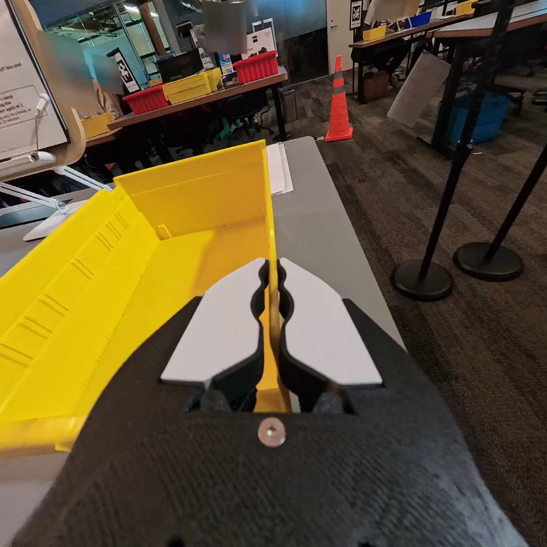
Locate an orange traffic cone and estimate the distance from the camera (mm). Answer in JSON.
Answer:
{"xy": [339, 103], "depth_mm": 2449}

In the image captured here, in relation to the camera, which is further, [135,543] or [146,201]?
[146,201]

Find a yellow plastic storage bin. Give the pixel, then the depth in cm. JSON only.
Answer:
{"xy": [189, 189], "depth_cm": 31.7}

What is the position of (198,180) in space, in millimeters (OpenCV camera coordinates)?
(-101, -125, 309)

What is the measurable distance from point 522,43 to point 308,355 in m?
2.260

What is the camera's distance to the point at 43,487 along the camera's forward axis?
0.537ft

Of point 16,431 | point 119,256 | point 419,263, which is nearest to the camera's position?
point 16,431

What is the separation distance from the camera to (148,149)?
6.463 feet

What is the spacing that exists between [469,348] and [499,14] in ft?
3.063

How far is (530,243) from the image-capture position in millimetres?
1097

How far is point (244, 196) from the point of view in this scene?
12.83 inches

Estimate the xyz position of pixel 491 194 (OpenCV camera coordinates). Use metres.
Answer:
(1.324, -0.479, 1.395)

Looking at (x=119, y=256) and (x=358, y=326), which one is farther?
(x=119, y=256)

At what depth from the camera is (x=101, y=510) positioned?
0.040 metres

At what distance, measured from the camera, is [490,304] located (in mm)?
942

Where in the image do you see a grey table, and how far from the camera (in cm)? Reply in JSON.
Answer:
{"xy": [313, 236], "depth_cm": 30.1}

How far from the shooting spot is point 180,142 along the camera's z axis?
6.802 ft

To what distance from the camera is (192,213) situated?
1.113 ft

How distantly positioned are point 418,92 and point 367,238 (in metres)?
1.539

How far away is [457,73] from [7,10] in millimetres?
2342
